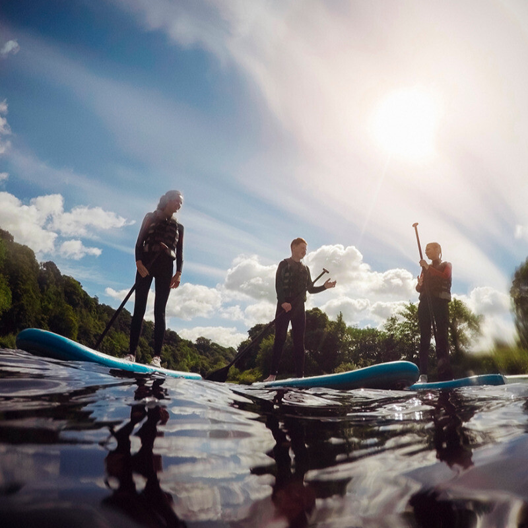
Q1. Pixel [436, 280] or the black leggings at [159, 302]: which one is nearer the camera?
A1. The black leggings at [159, 302] is closer to the camera.

Q2. Find the depth of the blue and white paddleboard at [84, 353]. Round it.
A2. Looks like 3.9 m.

Q3. Okay, pixel [360, 381] versus the person standing on paddleboard at [158, 268]: which one's closer to the camera?
A3. The closer one is pixel [360, 381].

Q4. For this image, determine the depth of pixel [288, 276]. Round it.
A4. The camera is 5.4 m from pixel [288, 276].

Q5. From where this photo was taken, how far away is pixel [375, 371]? Round it.
A5. Estimated at 4.2 m.

